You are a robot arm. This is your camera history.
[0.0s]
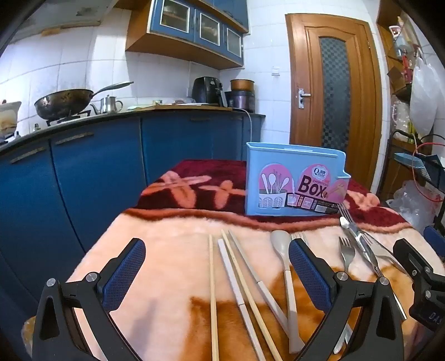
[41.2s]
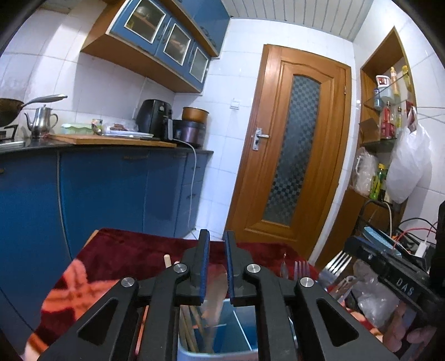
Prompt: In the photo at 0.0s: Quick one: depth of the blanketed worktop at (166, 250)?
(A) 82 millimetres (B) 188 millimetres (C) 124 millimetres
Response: B

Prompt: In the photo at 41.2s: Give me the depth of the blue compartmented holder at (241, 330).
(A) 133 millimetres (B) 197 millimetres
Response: A

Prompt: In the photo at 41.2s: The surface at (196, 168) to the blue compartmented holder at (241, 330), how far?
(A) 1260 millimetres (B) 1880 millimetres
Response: A

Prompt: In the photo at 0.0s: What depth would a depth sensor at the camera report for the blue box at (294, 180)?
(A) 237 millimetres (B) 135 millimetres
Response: A

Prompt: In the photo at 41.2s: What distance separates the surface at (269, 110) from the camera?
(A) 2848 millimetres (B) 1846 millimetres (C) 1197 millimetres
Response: C

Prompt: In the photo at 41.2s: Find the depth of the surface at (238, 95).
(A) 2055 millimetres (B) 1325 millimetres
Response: B

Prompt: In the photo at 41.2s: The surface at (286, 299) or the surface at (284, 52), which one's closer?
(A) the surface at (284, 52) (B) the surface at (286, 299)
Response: B

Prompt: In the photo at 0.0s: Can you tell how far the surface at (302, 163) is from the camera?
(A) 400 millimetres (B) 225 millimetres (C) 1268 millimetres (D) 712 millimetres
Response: B

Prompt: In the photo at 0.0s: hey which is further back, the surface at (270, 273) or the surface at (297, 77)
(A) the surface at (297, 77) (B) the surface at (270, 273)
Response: A

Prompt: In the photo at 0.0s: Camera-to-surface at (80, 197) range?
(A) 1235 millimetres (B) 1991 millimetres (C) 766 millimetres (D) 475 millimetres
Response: D

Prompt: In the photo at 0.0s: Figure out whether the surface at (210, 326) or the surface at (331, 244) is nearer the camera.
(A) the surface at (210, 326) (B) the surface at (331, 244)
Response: A

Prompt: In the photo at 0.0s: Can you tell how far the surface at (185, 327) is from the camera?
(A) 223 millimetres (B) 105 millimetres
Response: B

